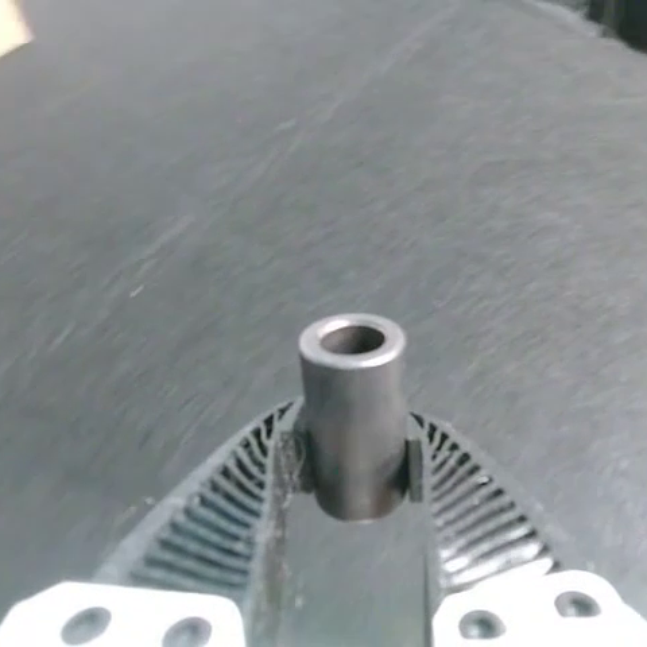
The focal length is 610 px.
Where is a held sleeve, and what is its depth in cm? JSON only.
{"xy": [349, 391], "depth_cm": 10.8}
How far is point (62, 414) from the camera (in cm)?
24.0
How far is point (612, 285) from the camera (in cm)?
28.8
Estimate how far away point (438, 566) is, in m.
0.09
